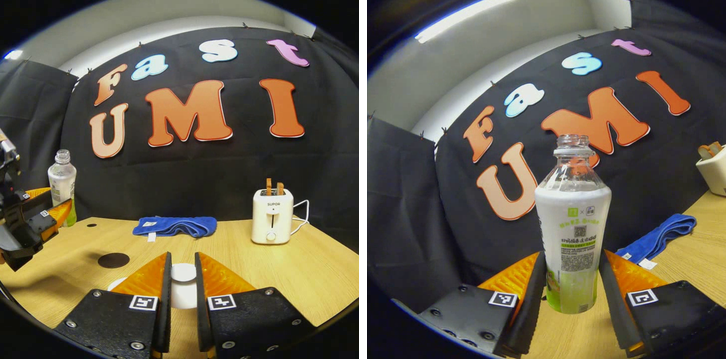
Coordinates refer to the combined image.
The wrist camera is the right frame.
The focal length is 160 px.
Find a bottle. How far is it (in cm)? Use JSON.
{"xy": [573, 228], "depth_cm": 9.7}
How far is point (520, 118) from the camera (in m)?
0.716
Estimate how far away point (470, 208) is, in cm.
69.8
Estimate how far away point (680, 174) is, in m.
0.530
